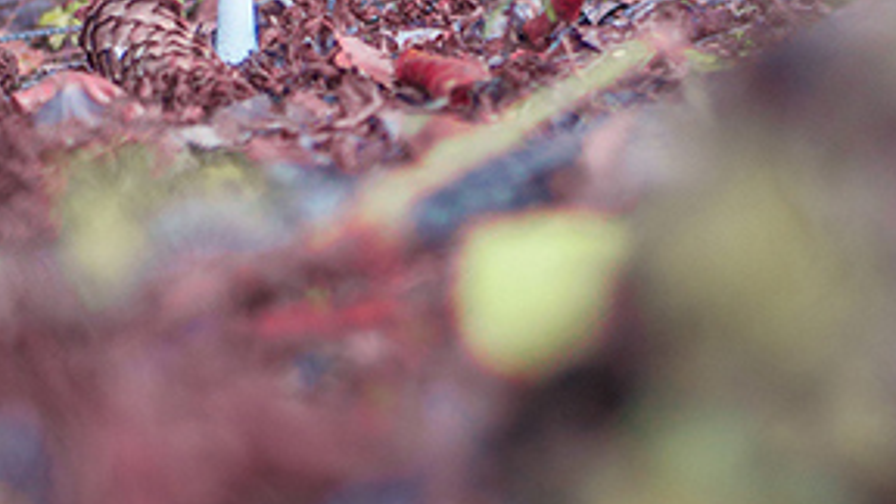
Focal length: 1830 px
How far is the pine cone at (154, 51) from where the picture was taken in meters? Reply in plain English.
Looks like 0.678 m.
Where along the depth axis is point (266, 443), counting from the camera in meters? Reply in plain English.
0.418 m or so.
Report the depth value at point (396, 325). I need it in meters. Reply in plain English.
Its depth is about 0.473 m.
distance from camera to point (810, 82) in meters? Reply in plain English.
About 0.451 m.
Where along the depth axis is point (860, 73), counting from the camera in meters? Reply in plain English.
It's 0.448 m away.
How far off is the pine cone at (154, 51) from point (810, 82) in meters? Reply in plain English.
It's about 0.305 m.
